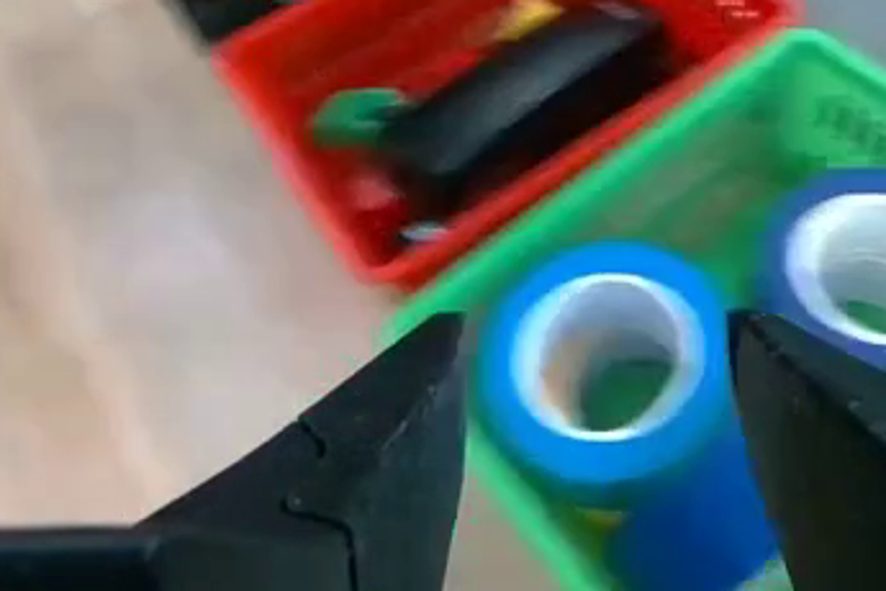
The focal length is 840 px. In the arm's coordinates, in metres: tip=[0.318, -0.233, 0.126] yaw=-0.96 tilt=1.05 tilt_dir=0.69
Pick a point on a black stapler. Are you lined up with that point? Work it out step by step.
Black stapler: pixel (520, 98)
Where the gripper would land, going straight down: (636, 550)
Gap right in the picture: about -0.024 m
Gap up in the picture: about 0.122 m
Picture right, in the arm's axes = (cos(yaw), sin(yaw)) = (cos(-0.96), sin(-0.96)) = (0.574, -0.819)
Picture up, in the arm's axes = (-sin(yaw), cos(yaw)) = (0.819, 0.574)
Move = gap right * picture right + gap up * picture up = -0.024 * (0.574, -0.819) + 0.122 * (0.819, 0.574) = (0.086, 0.090) m
New position = tip + move = (0.318, -0.233) + (0.086, 0.090) = (0.404, -0.143) m
Length of the move = sqrt(0.086^2 + 0.090^2) = 0.124 m
Lined up (within 0.02 m)? 0.124 >= 0.02, so no
